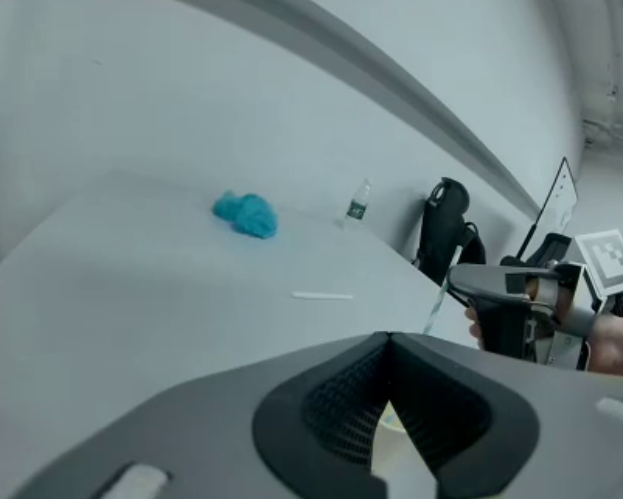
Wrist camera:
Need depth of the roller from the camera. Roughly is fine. Not visible.
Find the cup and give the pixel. (387, 436)
